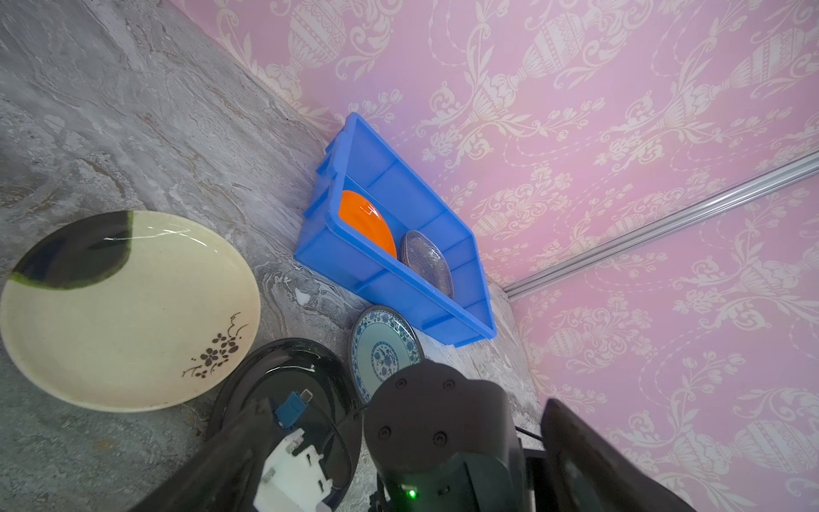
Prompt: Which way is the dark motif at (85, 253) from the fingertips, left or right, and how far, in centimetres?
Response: 23.3 left

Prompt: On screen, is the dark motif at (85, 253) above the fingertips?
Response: yes

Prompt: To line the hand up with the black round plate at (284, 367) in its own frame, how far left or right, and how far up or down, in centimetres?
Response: 11.9 left / 13.3 down

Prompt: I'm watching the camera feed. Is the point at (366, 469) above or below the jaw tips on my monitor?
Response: below

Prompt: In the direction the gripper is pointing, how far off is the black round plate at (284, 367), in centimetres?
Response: 14.0

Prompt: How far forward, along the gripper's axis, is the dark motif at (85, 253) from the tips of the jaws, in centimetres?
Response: 12.3

